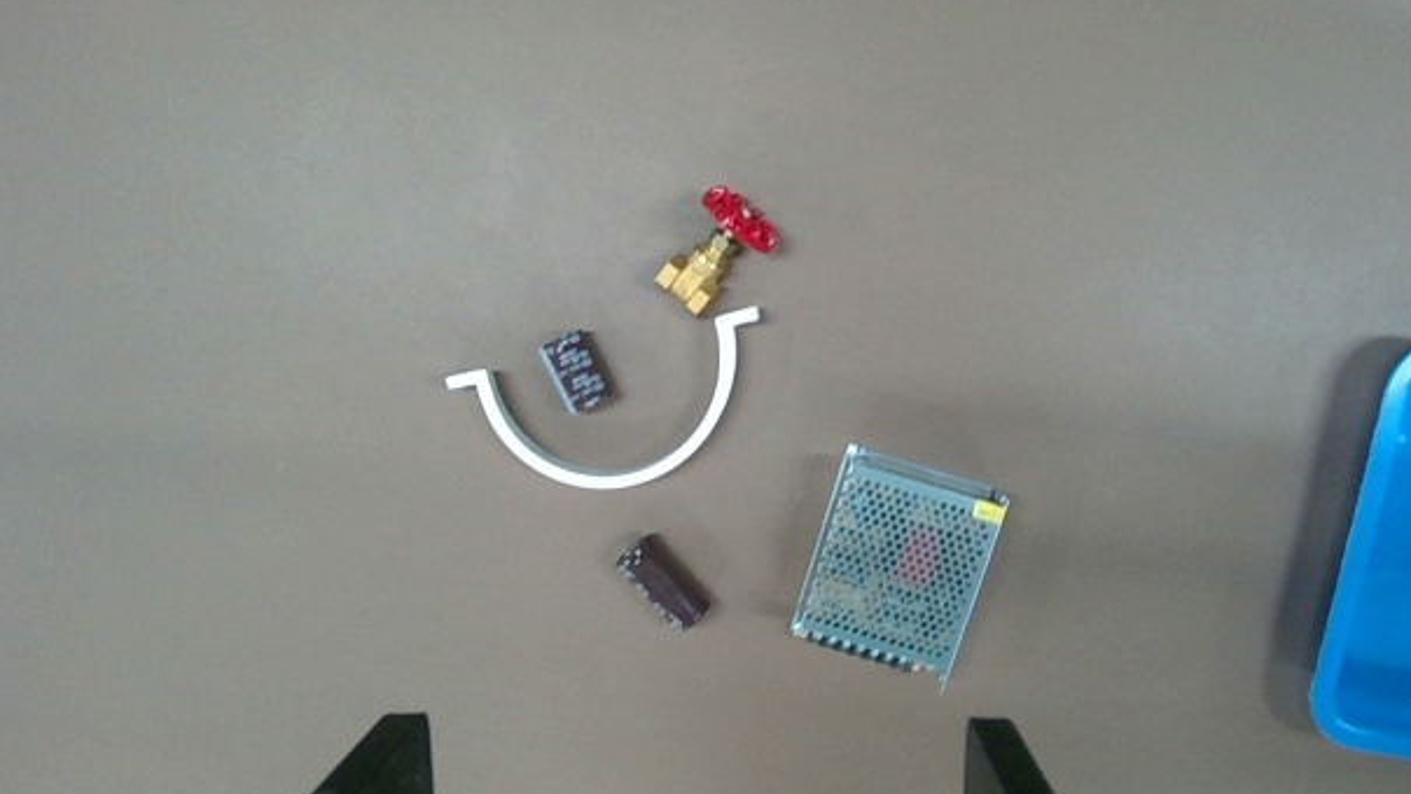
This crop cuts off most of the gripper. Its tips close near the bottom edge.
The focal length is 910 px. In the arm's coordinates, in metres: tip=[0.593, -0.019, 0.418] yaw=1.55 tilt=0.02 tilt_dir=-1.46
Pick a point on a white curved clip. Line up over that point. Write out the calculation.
White curved clip: at (480, 379)
Where the gripper would land: (754, 462)
Offset right in the picture ≈ -0.169 m
Offset up in the picture ≈ 0.056 m
Picture right, in the arm's axes = (cos(yaw), sin(yaw)) = (cos(1.55), sin(1.55)) = (0.021, 1.000)
Picture up, in the arm's axes = (-sin(yaw), cos(yaw)) = (-1.000, 0.021)
Move = offset right × picture right + offset up × picture up = -0.169 × (0.021, 1.000) + 0.056 × (-1.000, 0.021) = (-0.060, -0.168) m
Goal = tip + move = (0.593, -0.019) + (-0.060, -0.168) = (0.533, -0.187) m
Length of the move = √((-0.060)² + (-0.168)²) = 0.178 m
Lined up before the move (within 0.02 m)? 0.178 ≥ 0.02, so no
